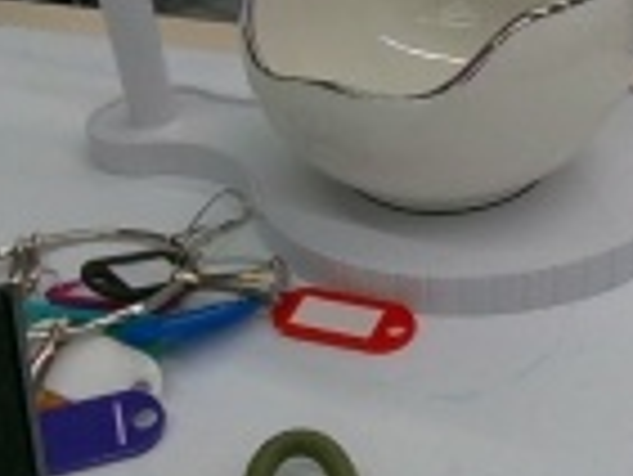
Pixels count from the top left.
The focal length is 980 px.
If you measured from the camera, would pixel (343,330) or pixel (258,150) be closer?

pixel (343,330)

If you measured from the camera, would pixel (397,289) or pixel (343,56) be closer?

pixel (397,289)

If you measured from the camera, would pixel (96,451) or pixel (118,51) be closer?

pixel (96,451)

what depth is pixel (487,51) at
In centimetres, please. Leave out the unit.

27.6

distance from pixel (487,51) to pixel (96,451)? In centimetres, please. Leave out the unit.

15.6

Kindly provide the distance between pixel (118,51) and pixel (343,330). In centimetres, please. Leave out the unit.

16.7

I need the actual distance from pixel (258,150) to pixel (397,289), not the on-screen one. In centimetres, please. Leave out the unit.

10.7

